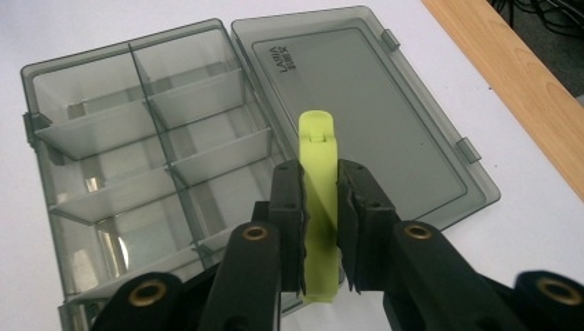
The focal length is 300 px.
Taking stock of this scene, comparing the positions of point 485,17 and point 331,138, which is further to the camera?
point 485,17

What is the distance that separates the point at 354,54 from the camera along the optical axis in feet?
0.85

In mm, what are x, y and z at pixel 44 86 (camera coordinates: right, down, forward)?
(-159, -51, 192)

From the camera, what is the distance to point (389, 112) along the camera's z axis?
0.24 m

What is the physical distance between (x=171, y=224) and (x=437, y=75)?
0.824ft

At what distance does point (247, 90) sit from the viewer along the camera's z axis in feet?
0.71

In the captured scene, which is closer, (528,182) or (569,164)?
(528,182)

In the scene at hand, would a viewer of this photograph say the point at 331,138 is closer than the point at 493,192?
Yes

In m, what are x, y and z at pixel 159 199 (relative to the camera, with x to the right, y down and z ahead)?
(-0.090, 0.023, 0.203)

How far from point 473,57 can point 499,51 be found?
0.122 feet

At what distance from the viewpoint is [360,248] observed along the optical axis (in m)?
0.07

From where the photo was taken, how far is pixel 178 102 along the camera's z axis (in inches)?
7.84

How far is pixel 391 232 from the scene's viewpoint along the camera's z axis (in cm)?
6.9

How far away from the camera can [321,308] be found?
0.19 metres

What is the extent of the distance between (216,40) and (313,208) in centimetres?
18.2

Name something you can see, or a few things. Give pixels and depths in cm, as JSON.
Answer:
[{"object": "open compartment box", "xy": [208, 157], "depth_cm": 18.1}]

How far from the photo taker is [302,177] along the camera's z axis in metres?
0.09

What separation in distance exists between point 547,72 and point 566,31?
1.50 meters
